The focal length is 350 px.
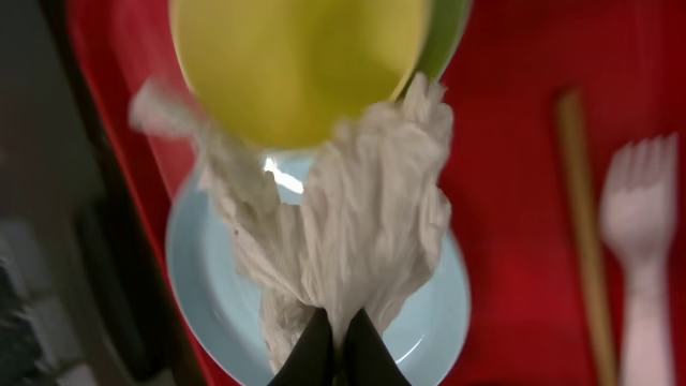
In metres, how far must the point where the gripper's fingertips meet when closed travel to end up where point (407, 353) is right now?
0.14

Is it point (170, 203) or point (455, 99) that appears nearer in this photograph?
point (455, 99)

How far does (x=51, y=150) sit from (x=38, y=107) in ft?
0.10

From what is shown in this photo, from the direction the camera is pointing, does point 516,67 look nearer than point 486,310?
Yes

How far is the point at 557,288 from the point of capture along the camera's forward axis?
0.18 meters

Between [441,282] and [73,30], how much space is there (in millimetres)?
283

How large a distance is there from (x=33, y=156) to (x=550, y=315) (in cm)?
36.3

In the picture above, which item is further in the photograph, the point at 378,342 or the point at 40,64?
the point at 40,64

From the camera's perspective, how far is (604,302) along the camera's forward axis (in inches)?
6.79

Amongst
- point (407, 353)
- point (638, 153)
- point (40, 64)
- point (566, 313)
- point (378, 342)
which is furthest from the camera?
point (40, 64)

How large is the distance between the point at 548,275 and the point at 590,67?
10.4 centimetres

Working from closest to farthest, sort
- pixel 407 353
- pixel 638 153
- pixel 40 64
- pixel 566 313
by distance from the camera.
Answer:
pixel 638 153 → pixel 566 313 → pixel 407 353 → pixel 40 64

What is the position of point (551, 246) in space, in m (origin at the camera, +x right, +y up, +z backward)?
(0.109, -0.028, -0.178)

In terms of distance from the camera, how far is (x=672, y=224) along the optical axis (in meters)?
0.15

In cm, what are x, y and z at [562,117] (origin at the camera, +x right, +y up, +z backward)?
(10.4, 3.5, -16.1)

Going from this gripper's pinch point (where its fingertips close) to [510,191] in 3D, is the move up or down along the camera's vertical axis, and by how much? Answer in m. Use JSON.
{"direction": "up", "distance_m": 0.035}

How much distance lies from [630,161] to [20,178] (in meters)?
0.39

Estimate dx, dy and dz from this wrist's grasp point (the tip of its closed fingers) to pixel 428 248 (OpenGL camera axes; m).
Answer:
(0.027, 0.018, -0.012)

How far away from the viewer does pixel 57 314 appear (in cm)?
25.8

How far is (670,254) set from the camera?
15.9 cm

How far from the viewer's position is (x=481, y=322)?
200mm

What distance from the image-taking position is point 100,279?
0.27m

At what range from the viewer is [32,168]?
0.857 feet

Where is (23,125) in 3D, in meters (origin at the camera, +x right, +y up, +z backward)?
(-0.232, 0.048, -0.252)

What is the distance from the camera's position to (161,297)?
0.27 meters

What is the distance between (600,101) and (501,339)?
13.6 cm

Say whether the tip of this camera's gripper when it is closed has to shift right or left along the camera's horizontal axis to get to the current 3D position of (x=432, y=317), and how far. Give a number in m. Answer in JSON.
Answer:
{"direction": "right", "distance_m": 0.054}
